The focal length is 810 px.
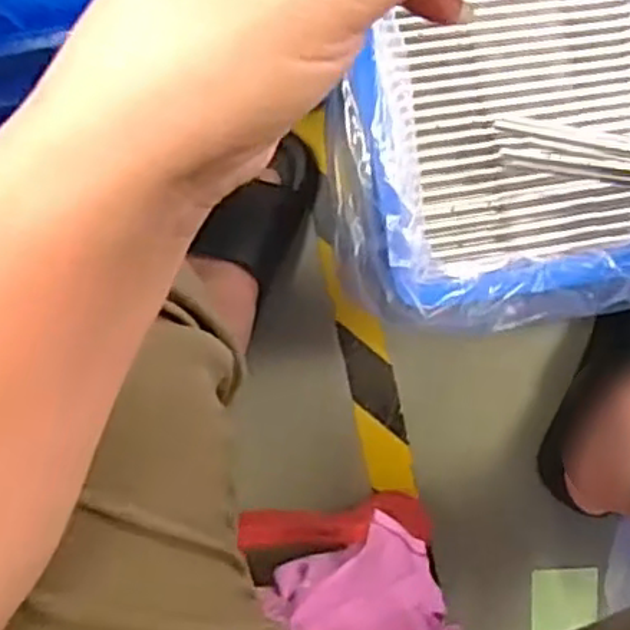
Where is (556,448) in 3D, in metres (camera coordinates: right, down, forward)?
(0.232, 0.129, 0.767)

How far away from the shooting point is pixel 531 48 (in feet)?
1.95

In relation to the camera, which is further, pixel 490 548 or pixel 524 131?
pixel 490 548

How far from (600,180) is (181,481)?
35.9cm

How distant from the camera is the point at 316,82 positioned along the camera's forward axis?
180 mm

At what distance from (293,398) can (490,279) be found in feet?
0.88

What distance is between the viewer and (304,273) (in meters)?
0.76

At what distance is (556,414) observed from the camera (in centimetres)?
76.8

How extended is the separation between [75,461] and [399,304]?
320mm

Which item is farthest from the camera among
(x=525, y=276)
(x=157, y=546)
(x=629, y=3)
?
(x=629, y=3)

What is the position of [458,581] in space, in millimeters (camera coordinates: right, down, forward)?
(137, 251, 773)

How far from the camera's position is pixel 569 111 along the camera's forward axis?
0.60 metres

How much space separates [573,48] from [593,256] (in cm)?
17.5

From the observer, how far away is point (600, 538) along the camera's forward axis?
0.75 m

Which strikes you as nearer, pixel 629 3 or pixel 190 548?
pixel 190 548

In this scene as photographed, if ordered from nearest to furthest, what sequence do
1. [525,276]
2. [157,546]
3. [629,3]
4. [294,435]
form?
[157,546]
[525,276]
[629,3]
[294,435]

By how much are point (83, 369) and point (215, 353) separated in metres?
0.16

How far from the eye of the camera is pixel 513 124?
22.20 inches

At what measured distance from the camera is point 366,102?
529 mm

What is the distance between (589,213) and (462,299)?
124 millimetres

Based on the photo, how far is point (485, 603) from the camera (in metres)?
0.77

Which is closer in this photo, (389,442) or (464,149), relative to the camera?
(464,149)

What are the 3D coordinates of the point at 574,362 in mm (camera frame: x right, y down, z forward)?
(250, 46, 760)
